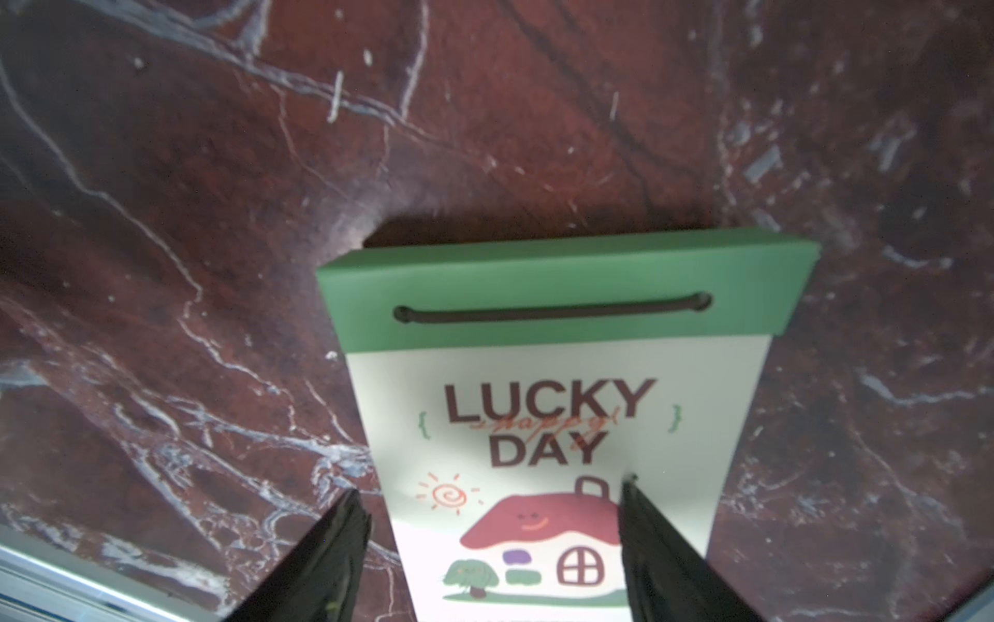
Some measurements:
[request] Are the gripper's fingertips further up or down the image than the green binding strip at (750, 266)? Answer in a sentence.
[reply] The gripper's fingertips are further down in the image.
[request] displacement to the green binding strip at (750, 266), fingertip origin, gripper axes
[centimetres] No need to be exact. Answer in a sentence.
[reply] 5 centimeters right, 7 centimeters up and 0 centimeters back to get there.
